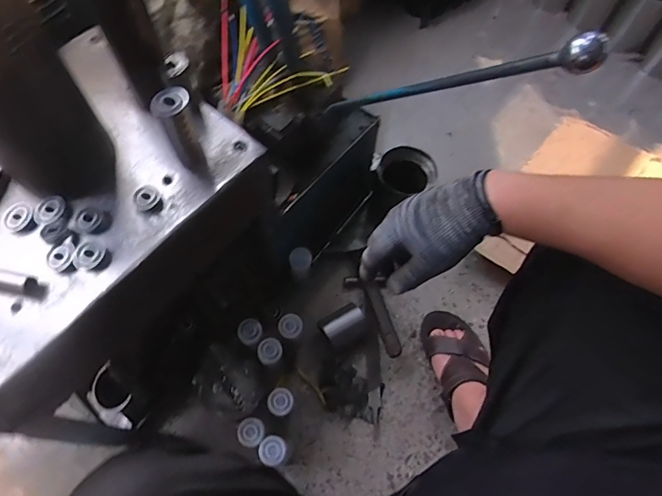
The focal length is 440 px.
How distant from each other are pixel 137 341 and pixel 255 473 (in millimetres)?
450

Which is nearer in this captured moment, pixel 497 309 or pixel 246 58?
pixel 497 309

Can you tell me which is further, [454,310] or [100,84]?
[454,310]

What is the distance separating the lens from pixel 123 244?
1.636 feet

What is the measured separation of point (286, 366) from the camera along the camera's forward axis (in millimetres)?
861

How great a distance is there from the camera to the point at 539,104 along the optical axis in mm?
1143

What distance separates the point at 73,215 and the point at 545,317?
0.575 m

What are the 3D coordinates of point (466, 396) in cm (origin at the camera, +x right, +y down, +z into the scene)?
(23.2, 25.6, 77.5)

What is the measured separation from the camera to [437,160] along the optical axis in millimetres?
1278

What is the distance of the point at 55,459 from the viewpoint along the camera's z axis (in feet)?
2.513

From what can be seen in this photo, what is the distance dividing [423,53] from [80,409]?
4.256 feet

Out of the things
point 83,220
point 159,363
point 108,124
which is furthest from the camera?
point 159,363

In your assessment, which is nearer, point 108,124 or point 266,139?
point 108,124

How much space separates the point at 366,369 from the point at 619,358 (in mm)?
462

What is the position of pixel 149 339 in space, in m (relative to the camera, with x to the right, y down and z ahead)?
(-0.333, 0.167, 0.783)

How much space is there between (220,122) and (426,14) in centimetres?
96.8

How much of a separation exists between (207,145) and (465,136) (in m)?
0.809

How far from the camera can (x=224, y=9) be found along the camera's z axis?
27.12 inches

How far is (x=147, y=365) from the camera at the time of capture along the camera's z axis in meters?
0.786

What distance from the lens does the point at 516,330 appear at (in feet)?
1.793

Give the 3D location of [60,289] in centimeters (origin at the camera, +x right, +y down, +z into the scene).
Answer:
(-30.7, 4.7, 47.8)

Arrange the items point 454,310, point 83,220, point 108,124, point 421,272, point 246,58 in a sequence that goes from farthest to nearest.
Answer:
point 454,310 → point 246,58 → point 108,124 → point 83,220 → point 421,272

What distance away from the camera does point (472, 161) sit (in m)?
1.219
